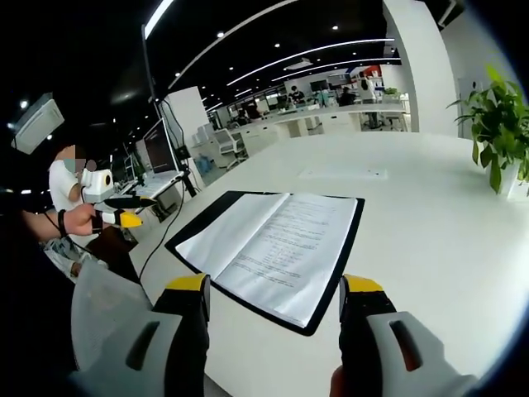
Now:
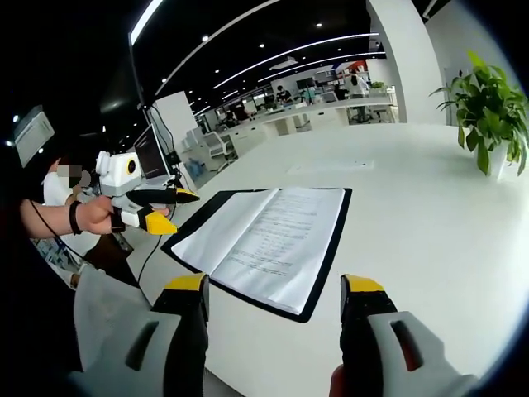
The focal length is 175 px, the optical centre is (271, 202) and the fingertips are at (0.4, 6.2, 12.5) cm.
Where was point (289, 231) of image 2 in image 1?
[299, 240]
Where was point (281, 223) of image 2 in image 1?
[291, 231]
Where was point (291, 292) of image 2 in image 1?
[298, 304]
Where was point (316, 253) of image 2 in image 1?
[326, 265]
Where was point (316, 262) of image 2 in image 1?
[326, 275]
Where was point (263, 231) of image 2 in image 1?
[272, 238]
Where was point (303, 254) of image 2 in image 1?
[312, 265]
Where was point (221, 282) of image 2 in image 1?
[226, 288]
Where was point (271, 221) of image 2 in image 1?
[281, 227]
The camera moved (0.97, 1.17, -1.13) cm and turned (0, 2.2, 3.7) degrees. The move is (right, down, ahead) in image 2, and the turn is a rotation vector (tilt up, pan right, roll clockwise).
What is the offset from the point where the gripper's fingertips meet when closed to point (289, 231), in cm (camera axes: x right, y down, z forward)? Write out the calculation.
In image 1: (299, 240)
Lens distortion: small
Corrected for the turn = (299, 240) rotated by (0, -2.2, -3.7) degrees = (295, 238)
Disparity in y = 238 - 231 = 7 px, too small to triangulate
Depth by eye ≈ 33.1 cm
Right of the camera ≈ 3.5 cm
Down from the camera ≈ 5.7 cm
From the fingertips = (right, down, depth) - fingertips = (3.5, 5.7, 33.1) - (0.4, 6.2, 12.5) = (3.1, -0.5, 20.6) cm
Would closing now pinch that exact spot? no
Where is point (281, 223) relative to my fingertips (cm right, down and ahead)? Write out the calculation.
In image 1: (291, 231)
Lens distortion: small
Corrected for the turn = (291, 231) rotated by (0, -2.2, -3.7) degrees = (286, 230)
Disparity in y = 230 - 223 = 7 px, too small to triangulate
Depth by eye ≈ 35.9 cm
Right of the camera = (x - centre x) · depth / focal length = (281 - 271) · 35.9 / 175 = 2.1 cm
Down from the camera = (y - centre y) · depth / focal length = (223 - 202) · 35.9 / 175 = 4.3 cm
From the fingertips = (right, down, depth) - fingertips = (2.1, 4.3, 35.9) - (0.4, 6.2, 12.5) = (1.7, -1.9, 23.4) cm
Would closing now pinch that exact spot? no
